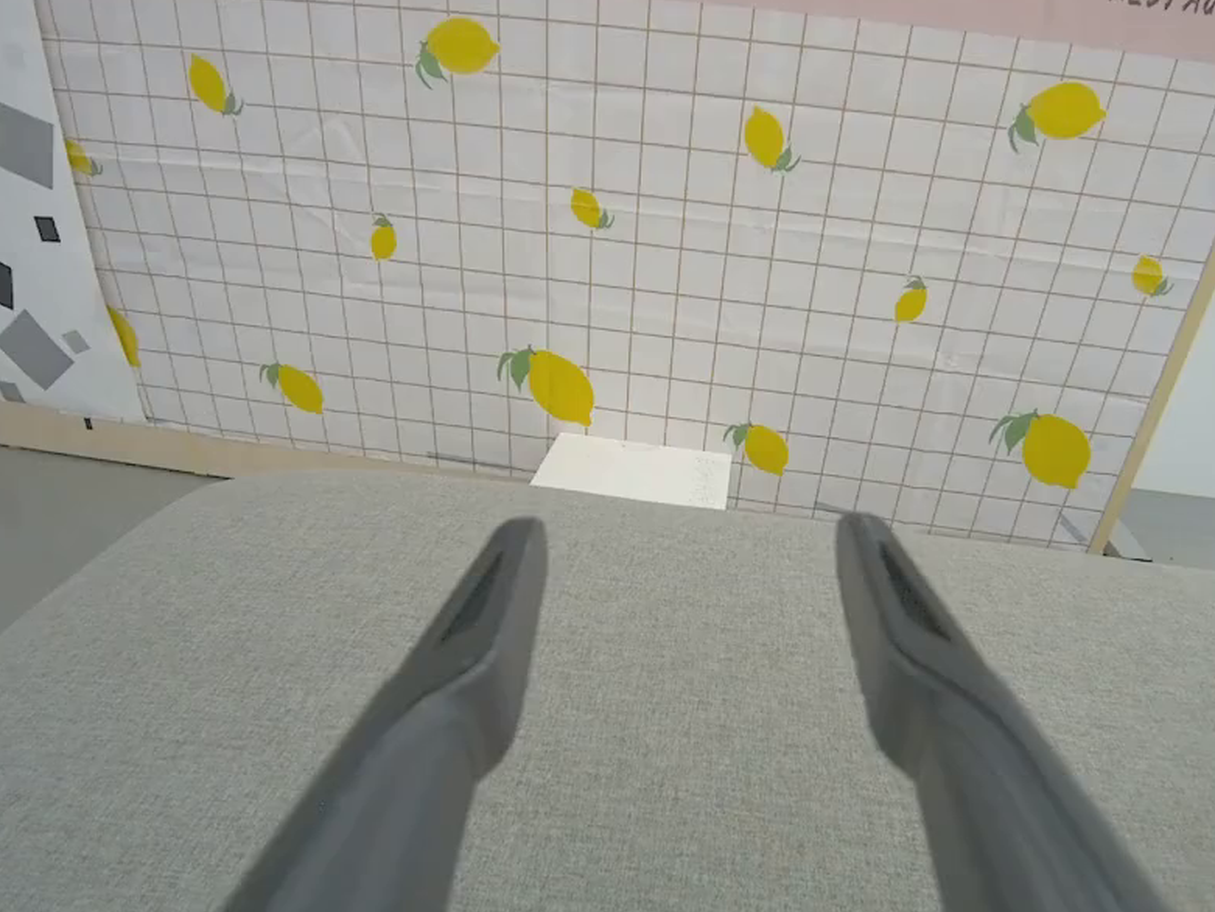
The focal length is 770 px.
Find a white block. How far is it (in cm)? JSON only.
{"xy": [635, 472], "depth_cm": 88.8}
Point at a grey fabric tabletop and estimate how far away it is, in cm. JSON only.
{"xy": [680, 827], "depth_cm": 24.4}
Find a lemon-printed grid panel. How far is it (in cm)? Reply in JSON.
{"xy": [666, 218], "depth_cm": 81.3}
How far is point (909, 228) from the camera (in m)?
0.79
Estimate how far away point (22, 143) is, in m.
0.85
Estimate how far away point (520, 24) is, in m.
0.74
